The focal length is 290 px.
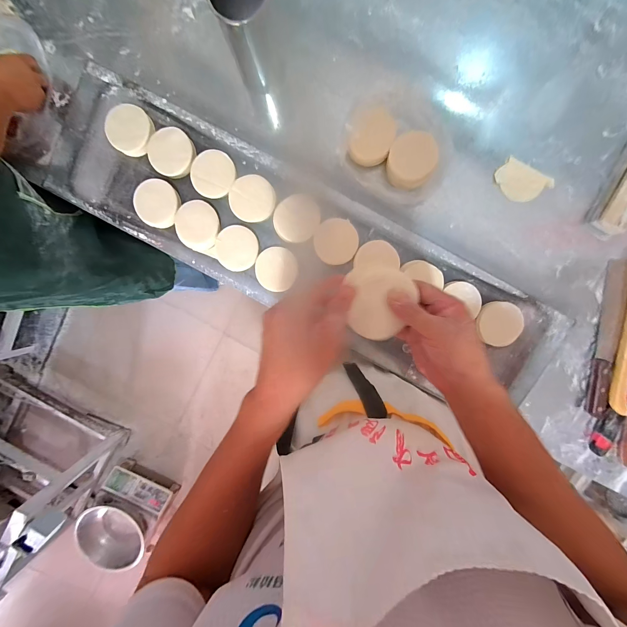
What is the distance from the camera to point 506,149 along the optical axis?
559mm

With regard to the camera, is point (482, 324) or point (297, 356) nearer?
point (297, 356)

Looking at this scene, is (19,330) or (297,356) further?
(19,330)

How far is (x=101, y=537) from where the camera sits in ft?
4.634

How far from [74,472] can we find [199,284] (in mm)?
963

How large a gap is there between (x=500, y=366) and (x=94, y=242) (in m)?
0.973

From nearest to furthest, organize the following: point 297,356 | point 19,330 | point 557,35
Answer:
point 297,356
point 557,35
point 19,330

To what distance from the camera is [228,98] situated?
0.580 metres

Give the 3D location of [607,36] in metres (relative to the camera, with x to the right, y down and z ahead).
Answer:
(0.542, -0.512, 0.528)

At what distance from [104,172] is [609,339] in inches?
44.27

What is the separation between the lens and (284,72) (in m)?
0.552

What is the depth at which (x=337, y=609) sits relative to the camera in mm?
155

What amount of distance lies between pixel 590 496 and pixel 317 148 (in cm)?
215.5

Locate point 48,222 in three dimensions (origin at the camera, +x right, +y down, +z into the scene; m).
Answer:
(-0.545, -0.186, 0.588)

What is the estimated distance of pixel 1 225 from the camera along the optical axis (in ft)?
1.653

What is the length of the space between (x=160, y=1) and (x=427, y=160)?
0.608m

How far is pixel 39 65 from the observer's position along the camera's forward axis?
22.53 inches

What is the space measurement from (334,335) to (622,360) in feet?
2.329

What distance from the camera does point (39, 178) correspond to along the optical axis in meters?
0.624

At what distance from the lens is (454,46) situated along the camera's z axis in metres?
0.553

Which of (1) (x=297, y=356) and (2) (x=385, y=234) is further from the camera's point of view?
(2) (x=385, y=234)

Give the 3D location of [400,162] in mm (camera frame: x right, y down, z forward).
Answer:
(163, -285, 540)

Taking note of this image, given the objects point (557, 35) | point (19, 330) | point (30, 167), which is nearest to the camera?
point (557, 35)
